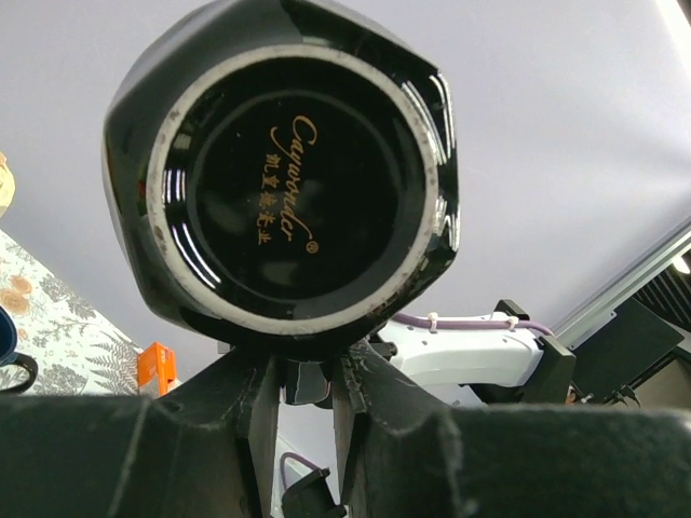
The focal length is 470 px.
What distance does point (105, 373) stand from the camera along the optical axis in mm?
583

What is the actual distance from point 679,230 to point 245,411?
3.283 ft

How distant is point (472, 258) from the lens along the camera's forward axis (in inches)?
32.04

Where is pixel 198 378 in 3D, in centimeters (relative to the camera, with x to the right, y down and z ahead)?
(-2.9, 2.3, 8.7)

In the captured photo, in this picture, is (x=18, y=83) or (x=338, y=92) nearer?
(x=338, y=92)

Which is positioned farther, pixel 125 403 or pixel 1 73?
pixel 1 73

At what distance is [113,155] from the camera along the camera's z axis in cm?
8.1

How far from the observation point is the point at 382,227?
0.09m

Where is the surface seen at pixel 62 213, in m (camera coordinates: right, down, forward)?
(-0.436, -0.071, 0.680)

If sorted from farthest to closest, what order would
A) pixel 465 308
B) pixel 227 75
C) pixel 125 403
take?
pixel 465 308
pixel 227 75
pixel 125 403

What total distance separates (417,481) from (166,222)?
0.198 ft

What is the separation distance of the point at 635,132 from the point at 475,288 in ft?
1.18

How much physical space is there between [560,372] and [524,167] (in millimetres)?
414

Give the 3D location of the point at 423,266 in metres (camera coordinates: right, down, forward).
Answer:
(0.015, 0.001, 0.091)

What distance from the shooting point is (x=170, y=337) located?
0.76 meters

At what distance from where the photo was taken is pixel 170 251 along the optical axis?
82 mm

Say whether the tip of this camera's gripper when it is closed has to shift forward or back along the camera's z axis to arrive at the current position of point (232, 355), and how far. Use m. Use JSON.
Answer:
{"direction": "back", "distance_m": 0.048}

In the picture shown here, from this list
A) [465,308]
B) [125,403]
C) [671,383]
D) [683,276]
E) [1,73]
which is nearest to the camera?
[125,403]

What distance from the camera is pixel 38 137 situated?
651 mm

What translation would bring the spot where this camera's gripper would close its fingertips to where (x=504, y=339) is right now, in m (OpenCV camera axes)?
(0.167, 0.058, 0.313)

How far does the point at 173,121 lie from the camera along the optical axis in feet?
0.25

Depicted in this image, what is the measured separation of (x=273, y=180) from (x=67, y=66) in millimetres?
714

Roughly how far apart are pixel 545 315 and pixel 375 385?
872mm

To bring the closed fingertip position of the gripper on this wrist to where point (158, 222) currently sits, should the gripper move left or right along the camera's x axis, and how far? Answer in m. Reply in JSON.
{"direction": "left", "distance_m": 0.020}

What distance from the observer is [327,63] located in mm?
80

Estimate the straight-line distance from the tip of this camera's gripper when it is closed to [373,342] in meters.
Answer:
0.24

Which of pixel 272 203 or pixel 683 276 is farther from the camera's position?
pixel 683 276
